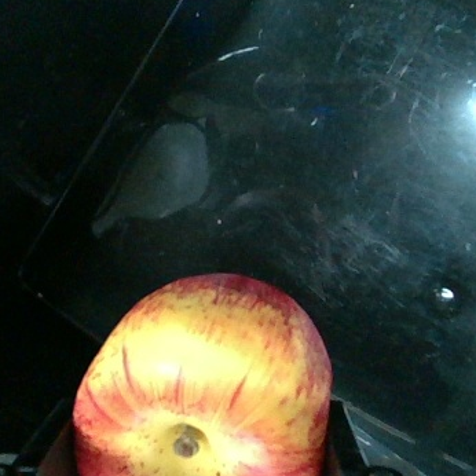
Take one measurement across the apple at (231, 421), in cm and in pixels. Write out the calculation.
Real size ≈ 6.4 cm
Edge pixels: (74, 402), (325, 433)
Size in pixels = √((325 - 74)² + (433 - 402)²) = 253 px
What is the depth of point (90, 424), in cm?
13.4
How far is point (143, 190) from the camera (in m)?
0.220
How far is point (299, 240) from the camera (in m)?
0.214
